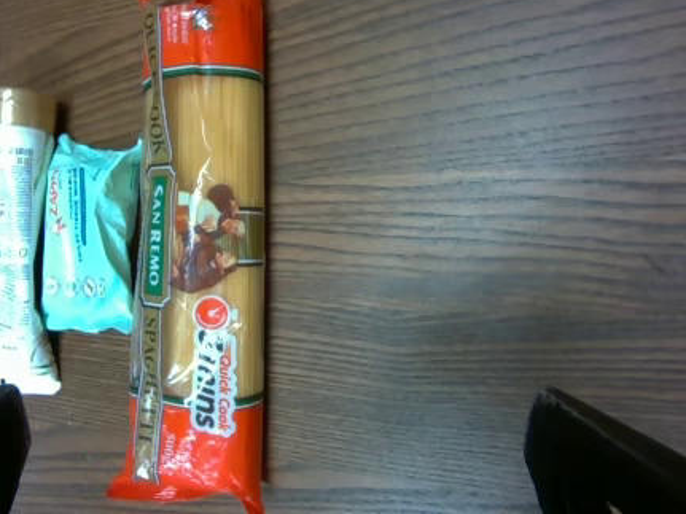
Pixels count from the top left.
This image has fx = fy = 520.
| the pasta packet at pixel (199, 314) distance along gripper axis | 16.4 centimetres |
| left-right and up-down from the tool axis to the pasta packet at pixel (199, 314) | 4.1 centimetres to the left, 9.0 centimetres down |
